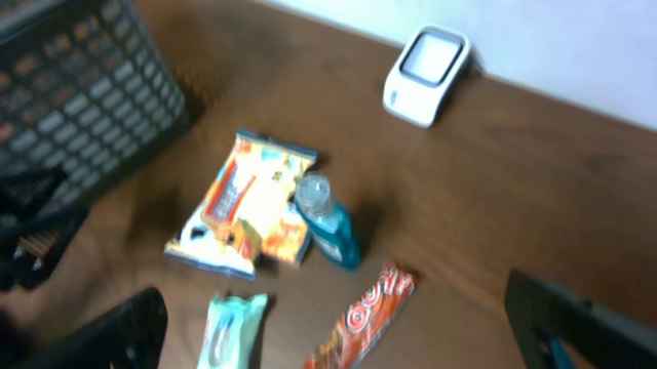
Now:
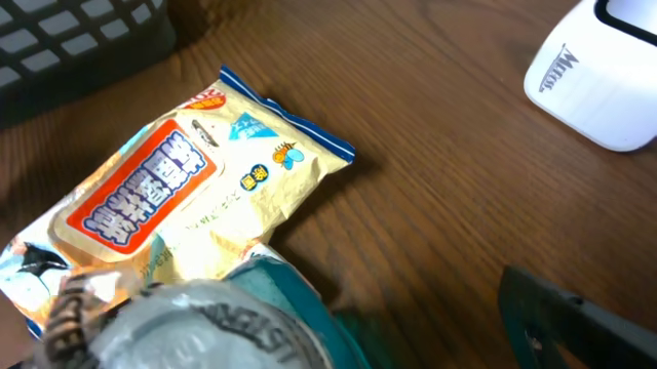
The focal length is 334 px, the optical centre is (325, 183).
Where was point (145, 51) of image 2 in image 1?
[178, 128]
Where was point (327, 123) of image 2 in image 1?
[297, 144]
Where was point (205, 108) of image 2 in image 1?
[246, 152]
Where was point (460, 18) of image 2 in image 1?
[349, 72]
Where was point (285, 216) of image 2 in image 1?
[293, 191]
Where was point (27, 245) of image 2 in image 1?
[192, 227]
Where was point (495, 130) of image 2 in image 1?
[376, 128]
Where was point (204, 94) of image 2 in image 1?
[239, 146]
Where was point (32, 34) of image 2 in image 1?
[129, 136]
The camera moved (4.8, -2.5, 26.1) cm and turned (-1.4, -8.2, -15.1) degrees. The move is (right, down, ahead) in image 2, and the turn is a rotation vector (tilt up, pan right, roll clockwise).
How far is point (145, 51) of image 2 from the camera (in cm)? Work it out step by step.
In image 1: (178, 128)
Lens distortion: small
With the camera's turn undone = (178, 128) rotated by (1.4, 8.2, 15.1) degrees = (250, 94)
Shift in x = 250 − 145 = 105 px
Pixels from centre = 250 − 325 = -75 px
Depth = (focal length × move right − pixels from centre × move ahead) / shift = (334 × 4.8 − (-75) × 26.1) / 105 = (1603.2 − (-1957.5)) / 105 = 3560.7 / 105 = 33.9 cm
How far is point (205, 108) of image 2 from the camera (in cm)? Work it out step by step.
In image 1: (246, 152)
Lens distortion: small
With the camera's turn undone = (246, 152) rotated by (1.4, 8.2, 15.1) degrees = (306, 132)
Shift in x = 306 − 205 = 101 px
Pixels from centre = 306 − 325 = -19 px
Depth = (focal length × move right − pixels from centre × move ahead) / shift = (334 × 4.8 − (-19) × 26.1) / 101 = (1603.2 − (-495.9)) / 101 = 2099.1 / 101 = 20.8 cm
